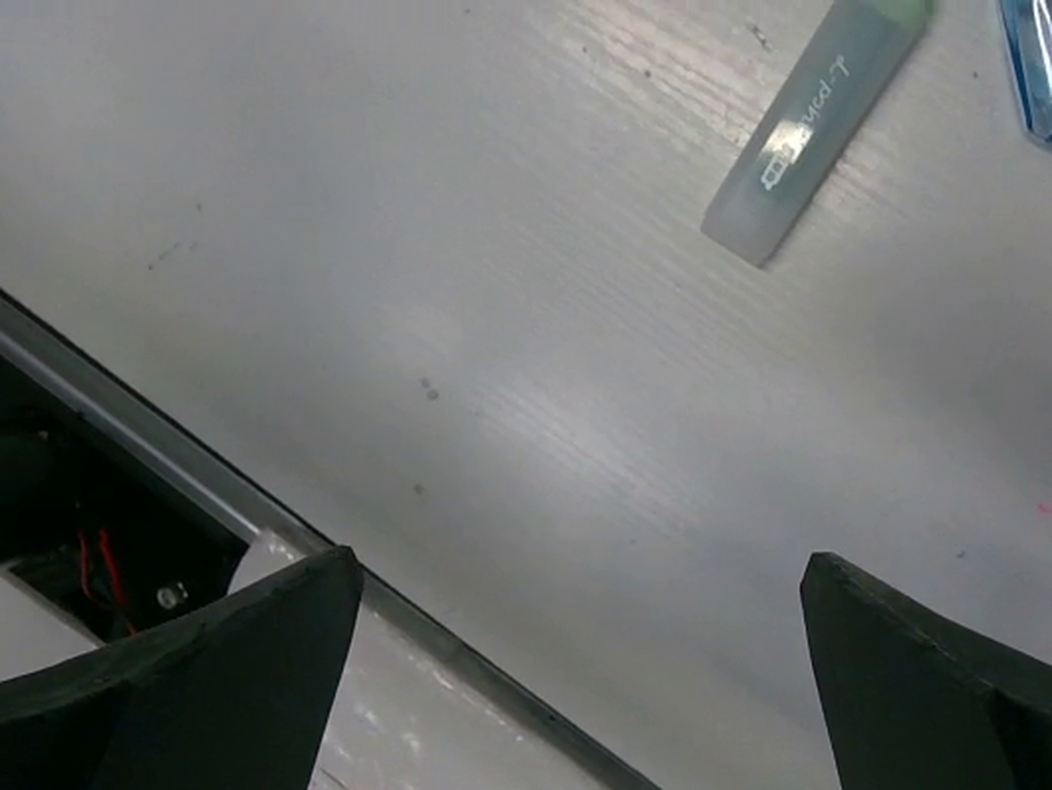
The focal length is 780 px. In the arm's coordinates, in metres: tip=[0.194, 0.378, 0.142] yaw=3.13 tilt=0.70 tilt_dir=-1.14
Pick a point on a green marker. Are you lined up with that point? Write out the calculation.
Green marker: at (864, 38)
Where the gripper would land if lowered vertically: (717, 444)
Gap right in the image ≈ 0.040 m
Gap up in the image ≈ 0.118 m
Image right, in the arm's axes = (cos(yaw), sin(yaw)) = (cos(3.13), sin(3.13)) = (-1.000, 0.012)
Image up, in the arm's axes = (-sin(yaw), cos(yaw)) = (-0.012, -1.000)
Move = gap right * image right + gap up * image up = 0.040 * (-1.000, 0.012) + 0.118 * (-0.012, -1.000) = (-0.041, -0.118) m
Goal = tip + move = (0.194, 0.378) + (-0.041, -0.118) = (0.153, 0.260) m
Length of the move = sqrt((-0.041)^2 + (-0.118)^2) = 0.125 m
Lined up (within 0.02 m)? 0.125 >= 0.02, so no
